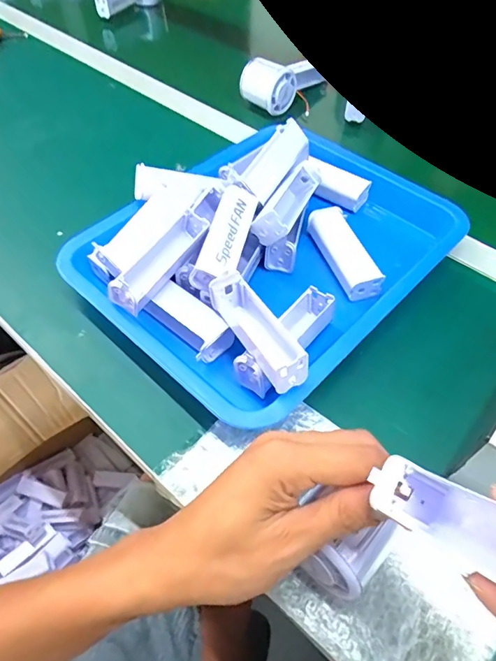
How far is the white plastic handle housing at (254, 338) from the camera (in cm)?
34.2
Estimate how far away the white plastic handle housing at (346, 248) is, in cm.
44.2
